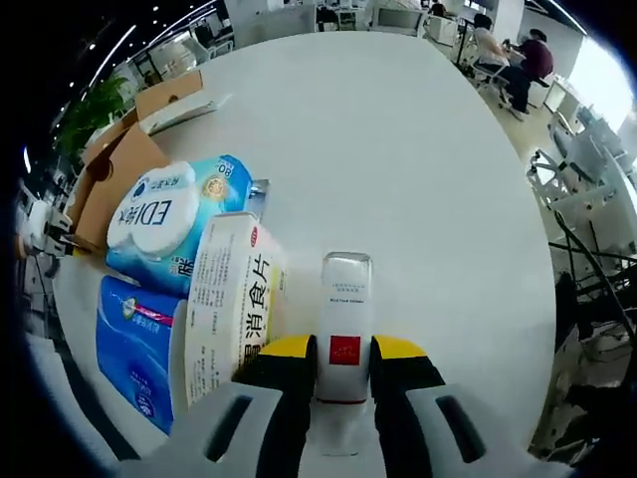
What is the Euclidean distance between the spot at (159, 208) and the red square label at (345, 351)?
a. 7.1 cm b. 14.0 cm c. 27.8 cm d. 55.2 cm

b

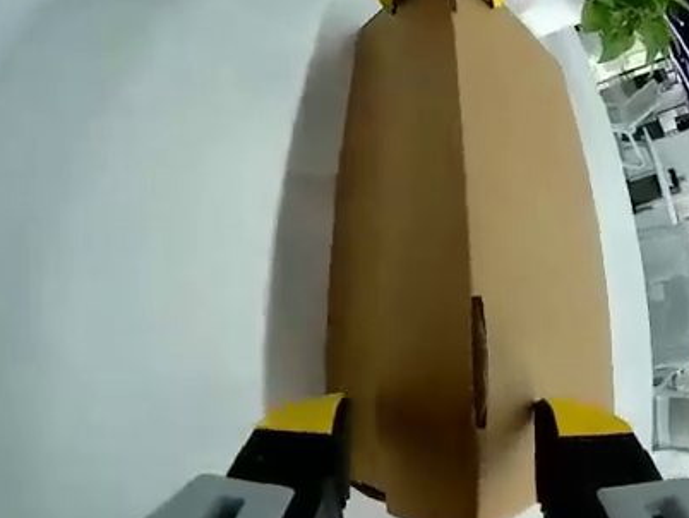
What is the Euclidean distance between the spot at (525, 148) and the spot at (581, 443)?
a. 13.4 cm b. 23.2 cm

a

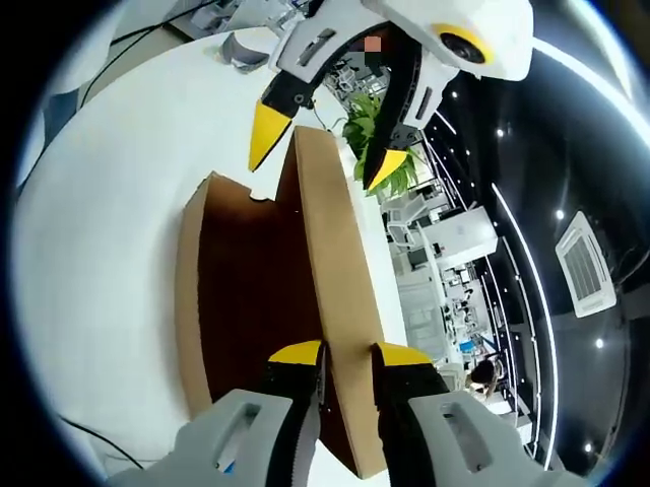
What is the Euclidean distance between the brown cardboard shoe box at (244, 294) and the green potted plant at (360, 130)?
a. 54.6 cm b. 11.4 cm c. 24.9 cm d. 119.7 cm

a

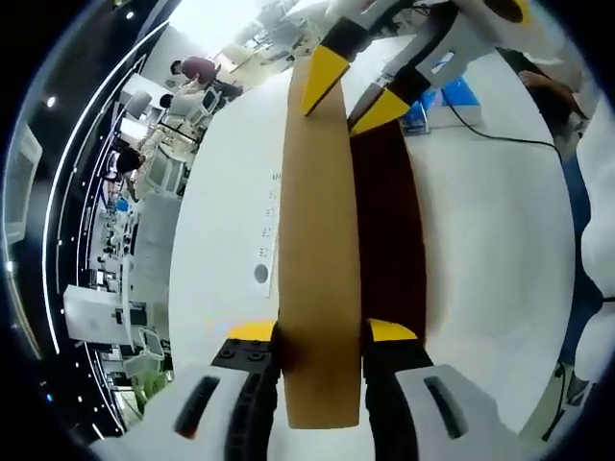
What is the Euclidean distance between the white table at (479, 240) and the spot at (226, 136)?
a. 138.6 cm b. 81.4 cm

b

